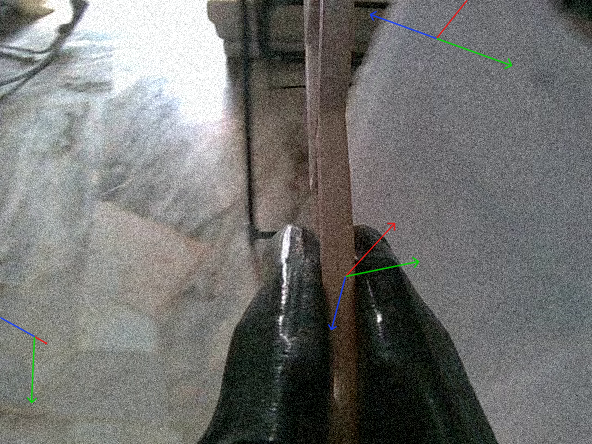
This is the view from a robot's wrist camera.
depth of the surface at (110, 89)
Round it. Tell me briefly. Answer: 125cm or so.
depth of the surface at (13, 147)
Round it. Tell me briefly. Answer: Looks like 107cm.
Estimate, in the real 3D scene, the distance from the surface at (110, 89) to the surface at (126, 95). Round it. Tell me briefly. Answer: roughly 7cm
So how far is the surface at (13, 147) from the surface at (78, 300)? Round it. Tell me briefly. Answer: Somewhere around 57cm.
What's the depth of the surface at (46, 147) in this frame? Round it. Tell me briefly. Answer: 107cm.
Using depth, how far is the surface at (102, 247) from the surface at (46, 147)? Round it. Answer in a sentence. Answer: I'd say 42cm.
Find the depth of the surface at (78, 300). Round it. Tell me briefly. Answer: Roughly 81cm.
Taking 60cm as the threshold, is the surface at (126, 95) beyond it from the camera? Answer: yes
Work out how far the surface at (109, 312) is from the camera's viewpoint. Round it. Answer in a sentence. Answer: It's 80cm away.
